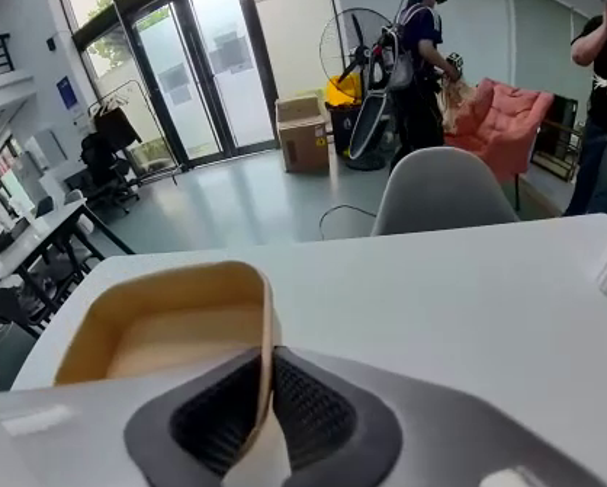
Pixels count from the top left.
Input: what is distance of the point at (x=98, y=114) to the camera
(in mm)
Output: 1916 mm
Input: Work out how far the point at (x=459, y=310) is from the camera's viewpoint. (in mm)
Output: 222 mm
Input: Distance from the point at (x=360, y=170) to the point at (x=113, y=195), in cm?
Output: 329.2 cm
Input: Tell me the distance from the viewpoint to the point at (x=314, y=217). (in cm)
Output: 172.0 cm
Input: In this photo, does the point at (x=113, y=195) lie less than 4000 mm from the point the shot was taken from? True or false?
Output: true
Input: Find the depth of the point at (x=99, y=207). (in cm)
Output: 264.7 cm
